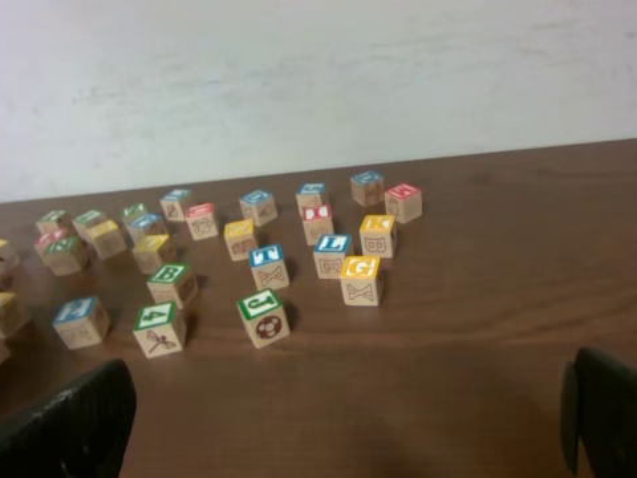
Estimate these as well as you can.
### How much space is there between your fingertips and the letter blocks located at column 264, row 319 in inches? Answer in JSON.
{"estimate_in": 9.6}

